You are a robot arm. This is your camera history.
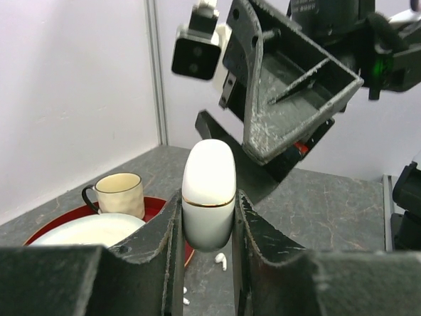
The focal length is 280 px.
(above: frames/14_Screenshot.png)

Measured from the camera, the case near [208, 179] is 0.107 m away.
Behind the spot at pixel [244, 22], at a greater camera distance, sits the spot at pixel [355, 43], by 0.081 m.
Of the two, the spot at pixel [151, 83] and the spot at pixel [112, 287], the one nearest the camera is the spot at pixel [112, 287].
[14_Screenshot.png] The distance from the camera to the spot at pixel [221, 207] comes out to 0.106 m.
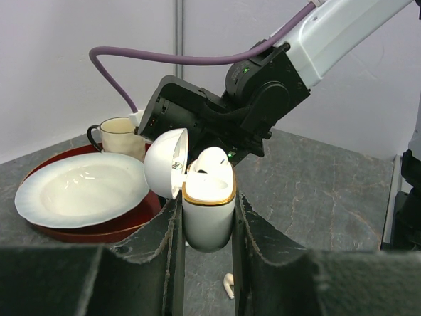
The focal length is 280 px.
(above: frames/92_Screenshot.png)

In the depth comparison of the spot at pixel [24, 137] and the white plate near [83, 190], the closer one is the white plate near [83, 190].
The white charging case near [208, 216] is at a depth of 0.107 m.
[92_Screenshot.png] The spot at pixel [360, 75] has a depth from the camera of 0.696 m.
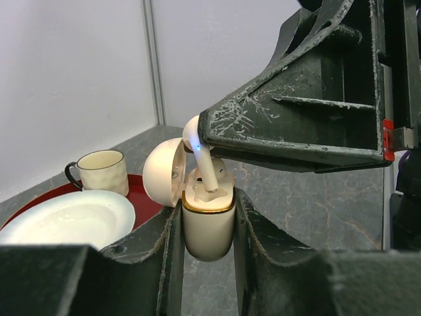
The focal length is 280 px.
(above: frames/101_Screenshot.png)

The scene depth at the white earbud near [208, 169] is 0.113 m.
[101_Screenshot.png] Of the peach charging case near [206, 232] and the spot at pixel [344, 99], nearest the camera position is the peach charging case near [206, 232].
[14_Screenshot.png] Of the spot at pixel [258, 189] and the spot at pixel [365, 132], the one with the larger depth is the spot at pixel [365, 132].
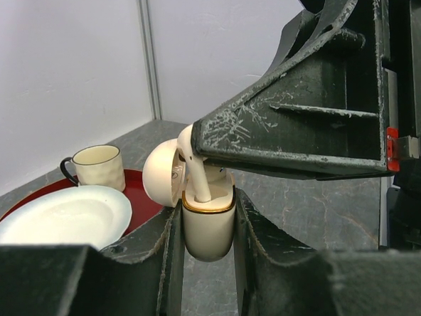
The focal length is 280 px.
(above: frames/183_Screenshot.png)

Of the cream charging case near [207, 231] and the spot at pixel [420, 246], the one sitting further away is the spot at pixel [420, 246].
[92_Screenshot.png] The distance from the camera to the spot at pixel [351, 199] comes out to 0.544 m.
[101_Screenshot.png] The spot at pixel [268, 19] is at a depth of 0.722 m.
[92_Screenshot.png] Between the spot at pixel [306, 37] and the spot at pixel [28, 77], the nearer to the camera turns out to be the spot at pixel [306, 37].
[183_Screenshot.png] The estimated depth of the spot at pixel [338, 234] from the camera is 0.452 m.
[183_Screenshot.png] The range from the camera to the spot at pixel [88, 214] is 0.487 m.
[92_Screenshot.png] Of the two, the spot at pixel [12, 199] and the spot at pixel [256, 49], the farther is the spot at pixel [12, 199].
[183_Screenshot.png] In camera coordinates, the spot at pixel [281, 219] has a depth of 0.490 m.
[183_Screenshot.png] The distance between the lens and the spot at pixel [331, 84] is 0.128 m.
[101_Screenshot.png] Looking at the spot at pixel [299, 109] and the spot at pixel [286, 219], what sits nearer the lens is the spot at pixel [299, 109].
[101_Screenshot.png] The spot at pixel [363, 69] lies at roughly 0.131 m from the camera.
